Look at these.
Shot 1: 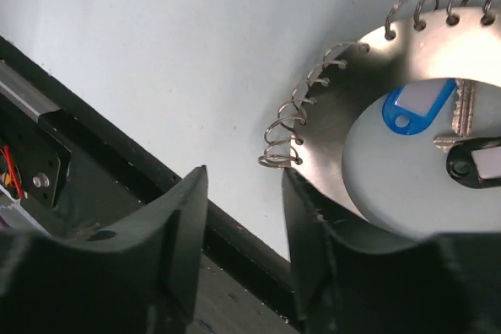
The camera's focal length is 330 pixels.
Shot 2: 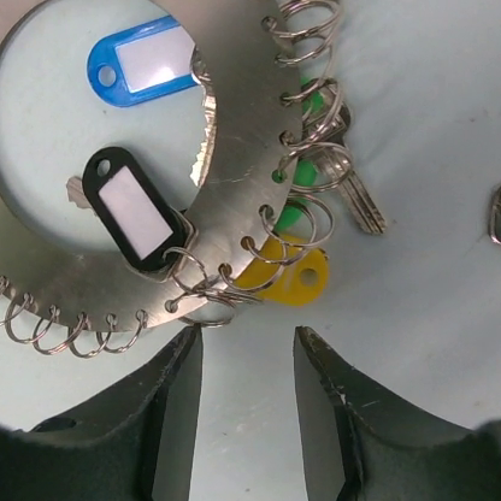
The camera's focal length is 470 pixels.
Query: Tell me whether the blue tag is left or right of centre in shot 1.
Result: Right.
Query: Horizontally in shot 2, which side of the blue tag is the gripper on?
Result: Right.
